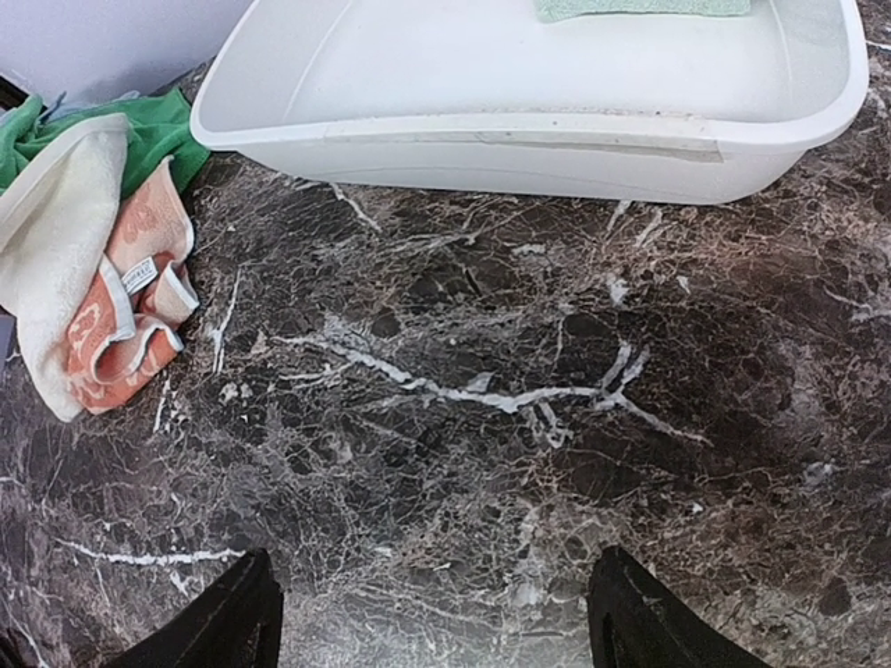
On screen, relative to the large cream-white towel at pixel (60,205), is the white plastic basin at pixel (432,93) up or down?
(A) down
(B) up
B
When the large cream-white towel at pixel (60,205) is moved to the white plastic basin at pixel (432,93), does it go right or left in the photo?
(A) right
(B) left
A
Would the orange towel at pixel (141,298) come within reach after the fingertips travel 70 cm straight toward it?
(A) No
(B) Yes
B
